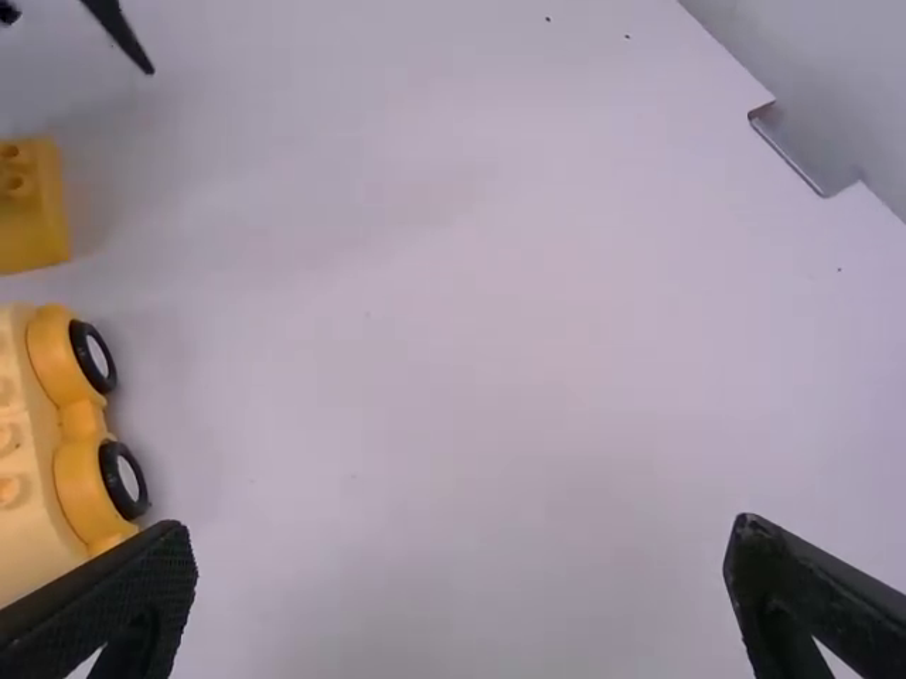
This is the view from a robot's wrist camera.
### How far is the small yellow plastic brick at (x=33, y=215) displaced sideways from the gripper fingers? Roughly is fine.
left by 0.17 m

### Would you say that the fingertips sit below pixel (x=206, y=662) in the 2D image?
no

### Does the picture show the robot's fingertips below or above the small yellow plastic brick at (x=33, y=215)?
below

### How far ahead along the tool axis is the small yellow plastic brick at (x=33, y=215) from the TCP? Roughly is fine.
roughly 0.14 m

